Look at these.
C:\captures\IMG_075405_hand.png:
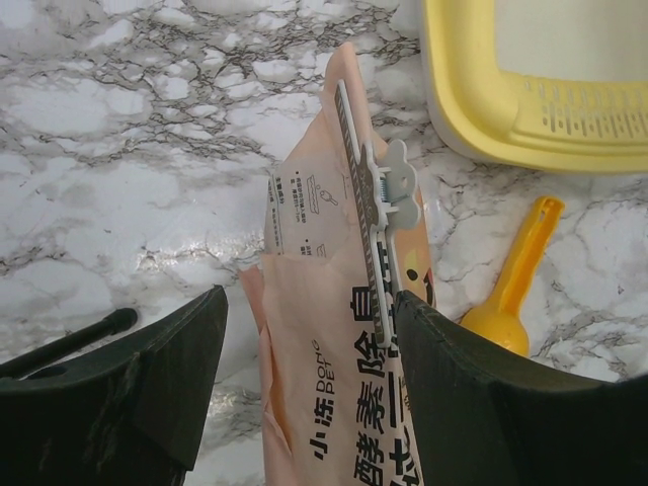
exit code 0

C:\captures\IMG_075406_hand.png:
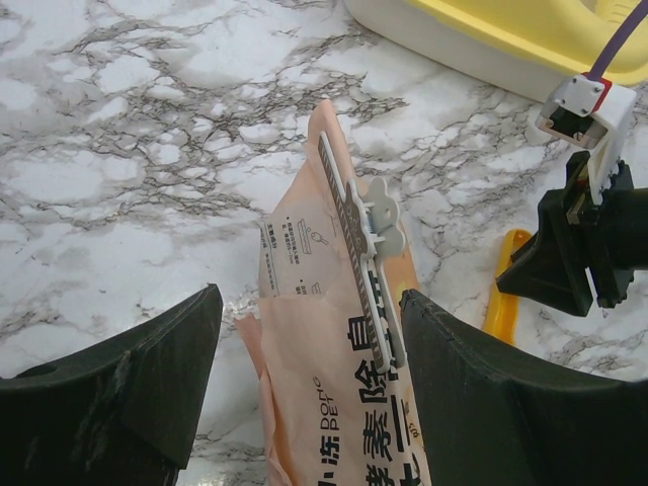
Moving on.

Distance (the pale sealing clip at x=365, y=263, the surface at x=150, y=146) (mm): 276
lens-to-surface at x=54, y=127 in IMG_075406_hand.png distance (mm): 371
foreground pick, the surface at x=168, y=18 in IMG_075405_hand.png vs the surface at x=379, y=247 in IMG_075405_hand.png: surface at x=379, y=247 in IMG_075405_hand.png
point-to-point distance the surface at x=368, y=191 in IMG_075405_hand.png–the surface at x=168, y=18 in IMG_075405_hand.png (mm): 297
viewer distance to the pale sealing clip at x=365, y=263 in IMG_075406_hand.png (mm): 209
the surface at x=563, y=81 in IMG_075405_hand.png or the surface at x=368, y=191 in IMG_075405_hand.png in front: surface at x=368, y=191 in IMG_075405_hand.png
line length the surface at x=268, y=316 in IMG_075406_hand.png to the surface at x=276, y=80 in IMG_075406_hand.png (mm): 270
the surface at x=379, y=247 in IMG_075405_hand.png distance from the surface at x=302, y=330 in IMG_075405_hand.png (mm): 78
